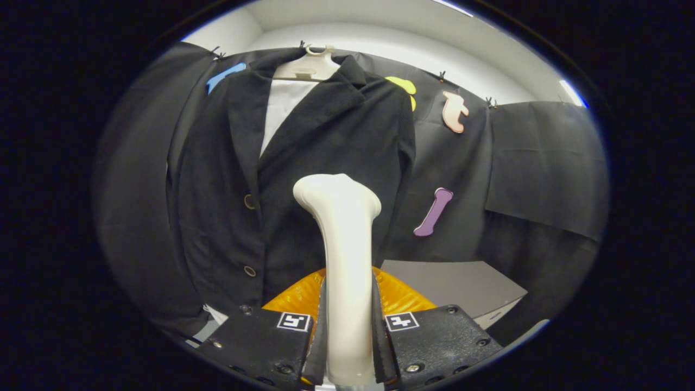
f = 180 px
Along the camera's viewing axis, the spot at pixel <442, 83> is 697mm out.
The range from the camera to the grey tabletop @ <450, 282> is 385mm.
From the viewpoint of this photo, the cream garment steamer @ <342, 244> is 122mm away.
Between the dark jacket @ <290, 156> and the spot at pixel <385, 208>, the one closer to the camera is the dark jacket @ <290, 156>.
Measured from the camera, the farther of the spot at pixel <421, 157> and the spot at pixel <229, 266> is the spot at pixel <421, 157>.
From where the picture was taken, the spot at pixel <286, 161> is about 217mm away.
